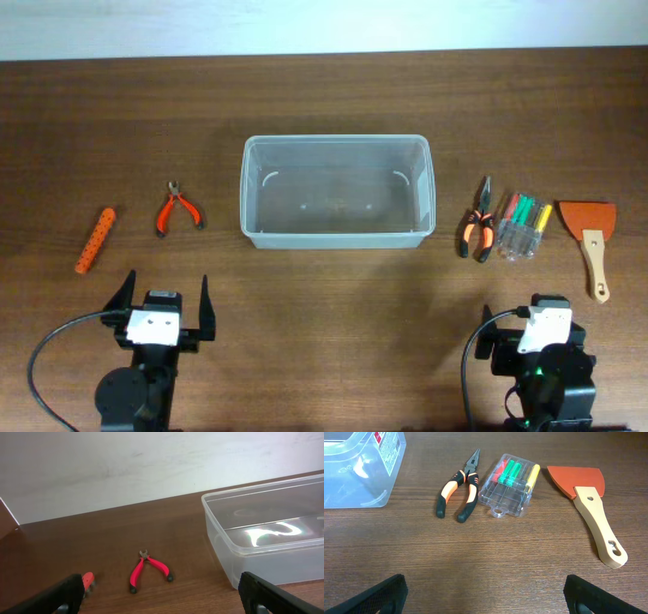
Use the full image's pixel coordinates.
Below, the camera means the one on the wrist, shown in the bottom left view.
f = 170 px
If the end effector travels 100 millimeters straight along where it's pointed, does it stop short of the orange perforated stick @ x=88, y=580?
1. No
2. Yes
2

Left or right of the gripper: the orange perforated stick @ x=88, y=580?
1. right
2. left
2

